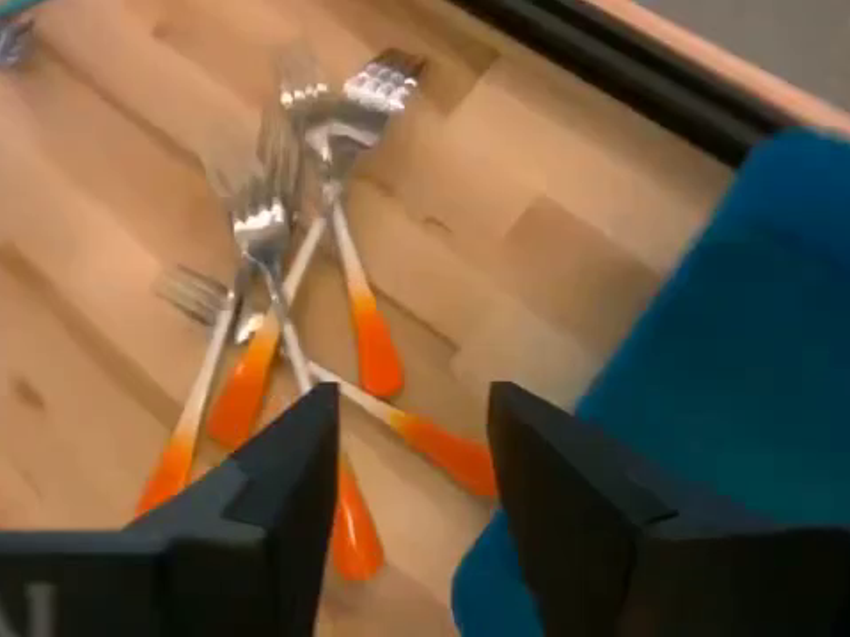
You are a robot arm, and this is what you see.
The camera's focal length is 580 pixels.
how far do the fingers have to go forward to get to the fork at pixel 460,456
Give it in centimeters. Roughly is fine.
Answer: Something like 11 cm.
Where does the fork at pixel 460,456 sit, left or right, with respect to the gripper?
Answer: Going by the photo, right.
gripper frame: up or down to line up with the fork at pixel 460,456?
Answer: The gripper should go down.
